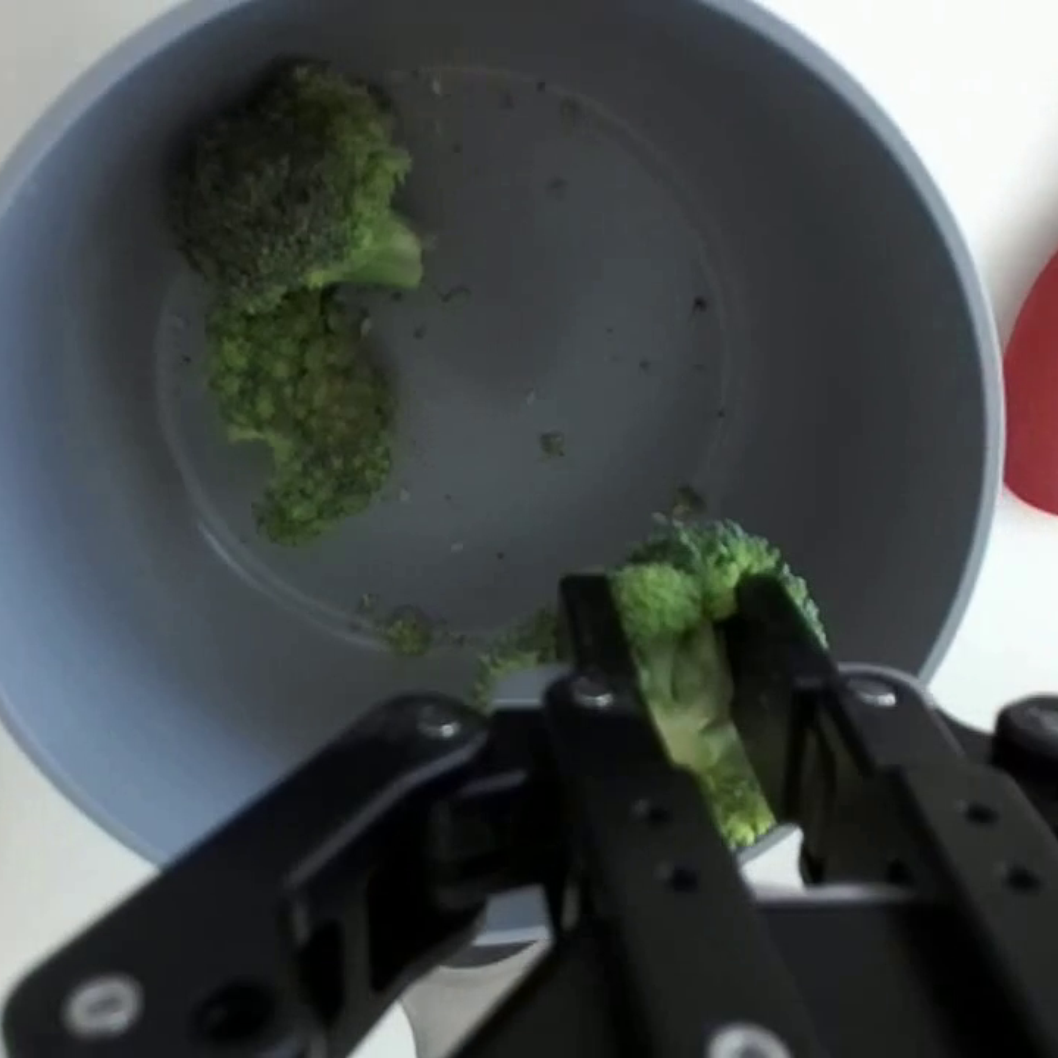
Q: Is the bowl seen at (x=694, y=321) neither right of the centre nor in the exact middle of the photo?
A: No.
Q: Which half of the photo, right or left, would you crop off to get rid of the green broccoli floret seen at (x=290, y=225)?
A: Left.
